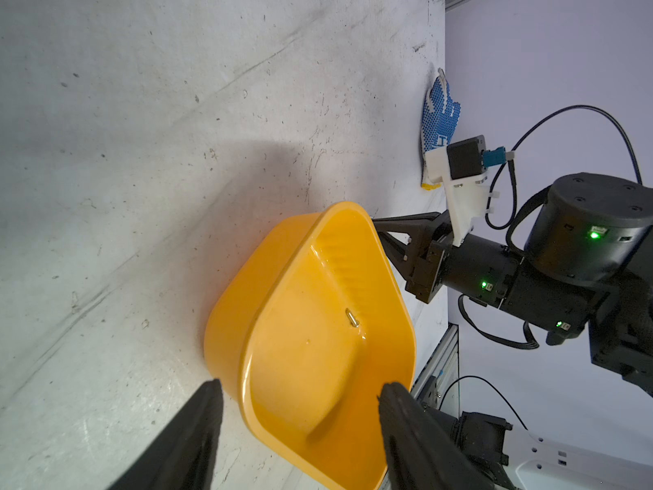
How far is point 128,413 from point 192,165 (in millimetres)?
143

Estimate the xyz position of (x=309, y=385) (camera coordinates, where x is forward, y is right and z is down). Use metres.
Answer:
(0.276, -0.018, 0.132)

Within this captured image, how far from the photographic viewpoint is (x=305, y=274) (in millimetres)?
265

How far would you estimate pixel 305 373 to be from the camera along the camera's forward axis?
0.270 metres

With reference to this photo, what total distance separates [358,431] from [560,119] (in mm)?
626

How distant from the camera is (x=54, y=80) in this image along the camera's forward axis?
118mm

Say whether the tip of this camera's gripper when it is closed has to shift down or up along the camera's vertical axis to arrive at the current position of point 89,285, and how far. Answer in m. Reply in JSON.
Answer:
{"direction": "up", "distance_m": 0.030}

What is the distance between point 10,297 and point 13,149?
6.1cm

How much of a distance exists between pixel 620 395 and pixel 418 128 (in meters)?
0.644

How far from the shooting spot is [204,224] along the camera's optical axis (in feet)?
0.596

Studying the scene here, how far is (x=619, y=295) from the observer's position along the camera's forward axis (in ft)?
0.740

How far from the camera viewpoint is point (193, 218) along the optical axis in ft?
0.576

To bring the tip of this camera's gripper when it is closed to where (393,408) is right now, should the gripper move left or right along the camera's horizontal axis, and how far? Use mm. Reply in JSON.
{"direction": "right", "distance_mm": 28}

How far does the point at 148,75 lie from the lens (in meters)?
0.150

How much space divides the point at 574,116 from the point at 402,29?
0.373 m

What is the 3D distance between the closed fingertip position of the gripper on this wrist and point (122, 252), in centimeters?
12.5

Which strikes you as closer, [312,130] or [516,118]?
[312,130]

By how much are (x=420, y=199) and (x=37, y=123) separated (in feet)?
1.630

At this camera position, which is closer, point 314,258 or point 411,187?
point 314,258

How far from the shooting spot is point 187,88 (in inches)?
6.61

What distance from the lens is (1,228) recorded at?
0.108m

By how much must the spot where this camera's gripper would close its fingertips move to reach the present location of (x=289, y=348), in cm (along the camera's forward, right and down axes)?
(15.6, -2.7, 3.9)

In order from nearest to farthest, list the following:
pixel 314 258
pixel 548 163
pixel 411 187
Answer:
1. pixel 314 258
2. pixel 411 187
3. pixel 548 163

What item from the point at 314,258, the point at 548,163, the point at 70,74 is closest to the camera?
the point at 70,74

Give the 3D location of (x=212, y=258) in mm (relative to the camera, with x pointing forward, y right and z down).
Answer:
(188, -81, 9)

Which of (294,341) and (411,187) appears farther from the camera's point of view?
(411,187)

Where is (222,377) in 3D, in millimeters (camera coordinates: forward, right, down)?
(165, -65, 76)
